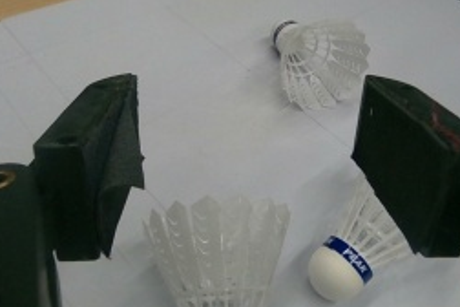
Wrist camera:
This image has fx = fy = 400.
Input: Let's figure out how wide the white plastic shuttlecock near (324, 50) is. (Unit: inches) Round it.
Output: About 2 inches
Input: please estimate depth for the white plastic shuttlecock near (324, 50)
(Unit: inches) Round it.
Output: About 11 inches
